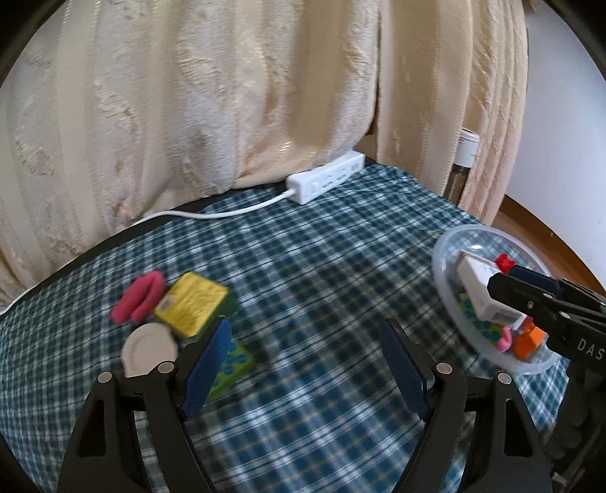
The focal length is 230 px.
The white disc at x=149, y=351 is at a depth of 17 cm.
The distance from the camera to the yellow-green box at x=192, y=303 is 20 cm.
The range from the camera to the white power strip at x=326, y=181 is 38 cm.
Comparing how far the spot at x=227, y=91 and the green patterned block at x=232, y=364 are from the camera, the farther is the spot at x=227, y=91.
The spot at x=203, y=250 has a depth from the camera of 29 cm.
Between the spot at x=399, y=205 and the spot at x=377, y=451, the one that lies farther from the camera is the spot at x=399, y=205.
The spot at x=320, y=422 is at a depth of 15 cm.
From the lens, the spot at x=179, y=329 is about 18 cm away.
